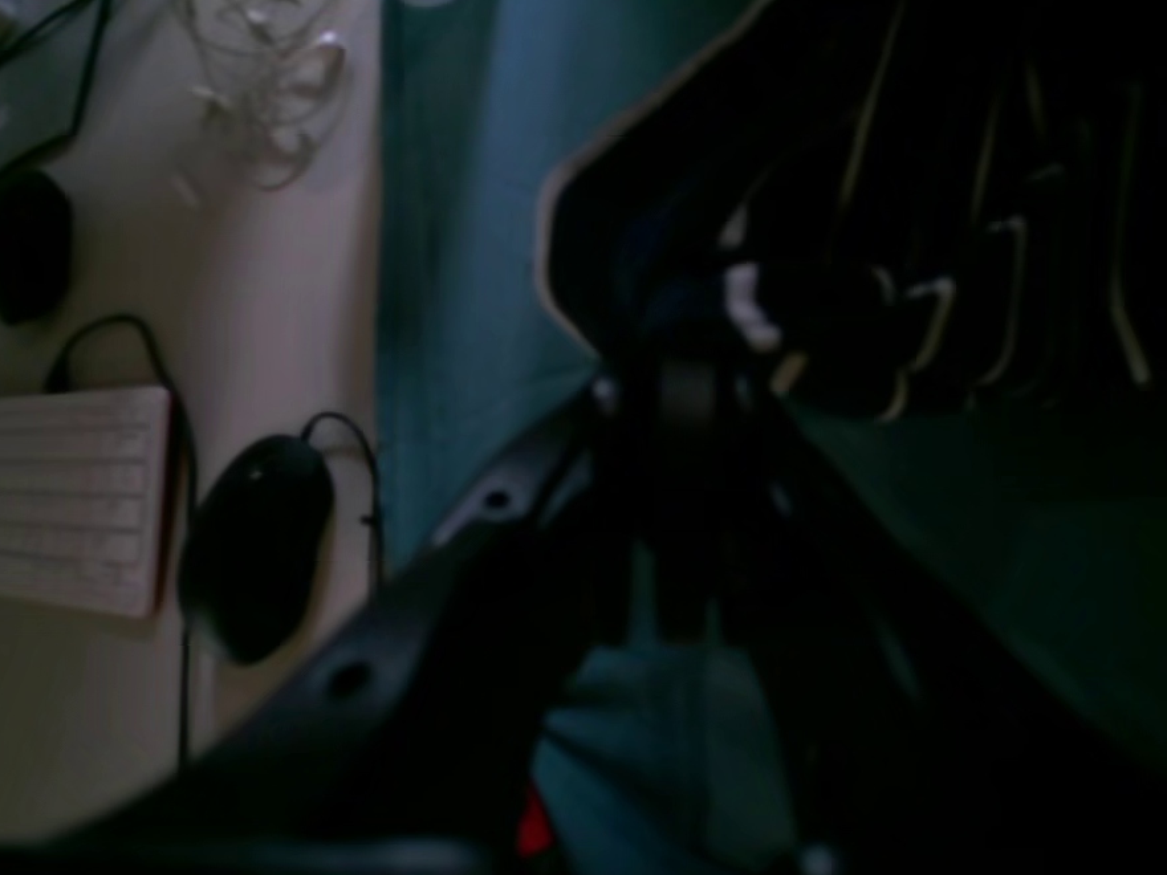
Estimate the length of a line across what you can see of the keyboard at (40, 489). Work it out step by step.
Real size: about 12.6 cm
Opposite edges: (35, 603), (45, 395)
Size in the image = sqrt((45 - 35)^2 + (603 - 395)^2) = 208 px
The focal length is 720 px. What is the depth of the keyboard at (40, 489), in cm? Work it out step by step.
Distance from the camera = focal length * real size / size in the image = 720 * 12.6 / 208 = 43.6 cm
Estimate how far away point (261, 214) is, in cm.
40.5
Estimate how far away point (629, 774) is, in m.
0.248
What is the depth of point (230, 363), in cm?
39.2
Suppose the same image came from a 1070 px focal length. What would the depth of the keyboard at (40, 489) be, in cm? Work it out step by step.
Distance from the camera = focal length * real size / size in the image = 1070 * 12.6 / 208 = 64.8 cm
